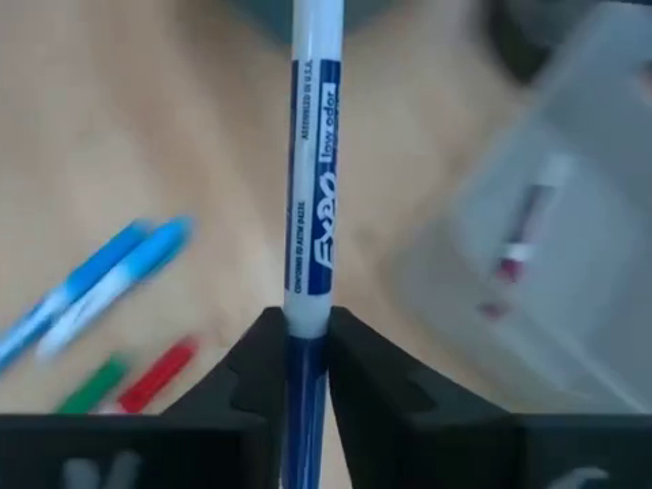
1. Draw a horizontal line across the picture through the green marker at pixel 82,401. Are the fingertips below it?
no
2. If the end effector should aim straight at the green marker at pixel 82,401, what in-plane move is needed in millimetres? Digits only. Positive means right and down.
-91, +77
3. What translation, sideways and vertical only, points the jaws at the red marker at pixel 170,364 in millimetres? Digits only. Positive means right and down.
-55, +69
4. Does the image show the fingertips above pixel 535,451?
yes
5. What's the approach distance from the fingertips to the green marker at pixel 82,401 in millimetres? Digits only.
63
